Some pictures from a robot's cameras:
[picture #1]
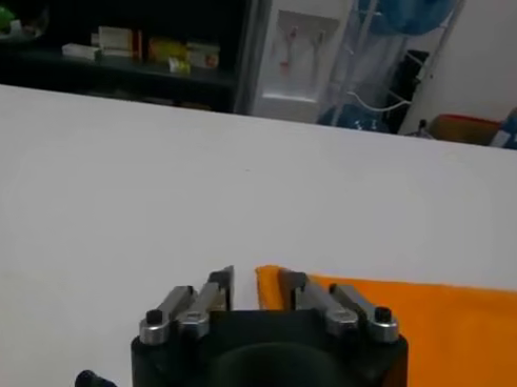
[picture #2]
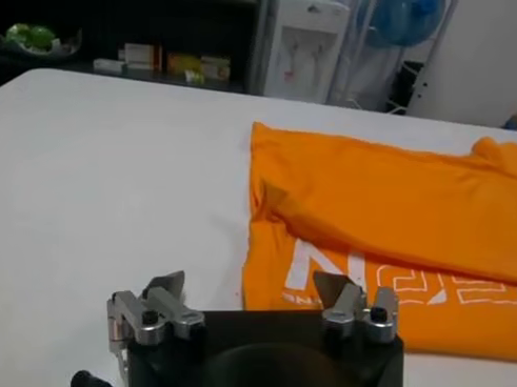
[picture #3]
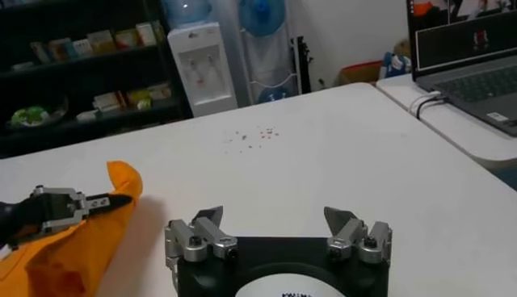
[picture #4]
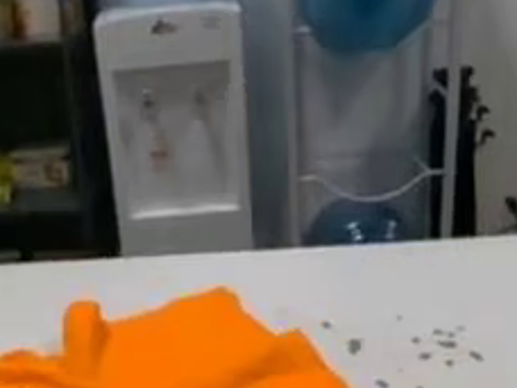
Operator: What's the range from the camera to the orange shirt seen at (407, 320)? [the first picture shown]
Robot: 0.8 ft
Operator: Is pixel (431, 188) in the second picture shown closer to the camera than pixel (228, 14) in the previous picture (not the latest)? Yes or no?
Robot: Yes
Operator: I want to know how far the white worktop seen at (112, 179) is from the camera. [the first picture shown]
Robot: 0.9 ft
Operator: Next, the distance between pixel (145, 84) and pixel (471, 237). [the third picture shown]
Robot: 6.6 ft
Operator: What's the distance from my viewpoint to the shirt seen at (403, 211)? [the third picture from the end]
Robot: 1.2 ft
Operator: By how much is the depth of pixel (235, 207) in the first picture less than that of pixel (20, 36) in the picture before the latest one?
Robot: 4.6 ft
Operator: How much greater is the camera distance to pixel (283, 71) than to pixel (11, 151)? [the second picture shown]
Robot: 3.9 ft
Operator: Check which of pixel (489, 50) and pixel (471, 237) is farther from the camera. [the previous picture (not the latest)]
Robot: Pixel (489, 50)
